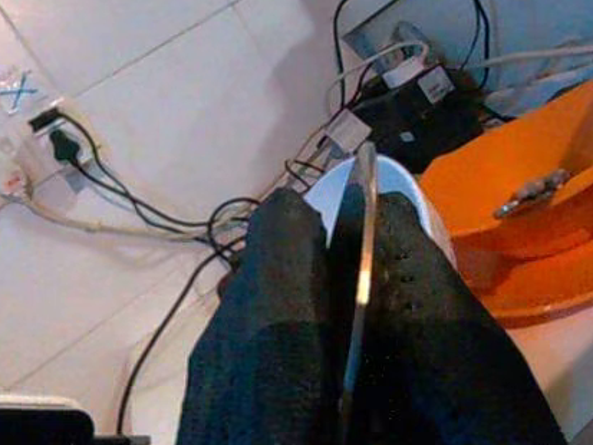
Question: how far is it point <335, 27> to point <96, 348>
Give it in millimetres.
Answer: The distance is about 582mm.

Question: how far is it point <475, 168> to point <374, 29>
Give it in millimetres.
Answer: The distance is about 459mm.

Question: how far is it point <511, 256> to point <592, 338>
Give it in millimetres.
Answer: The distance is about 101mm.

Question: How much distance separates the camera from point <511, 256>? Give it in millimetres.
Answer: 382mm from the camera.

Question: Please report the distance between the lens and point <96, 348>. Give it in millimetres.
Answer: 770mm.

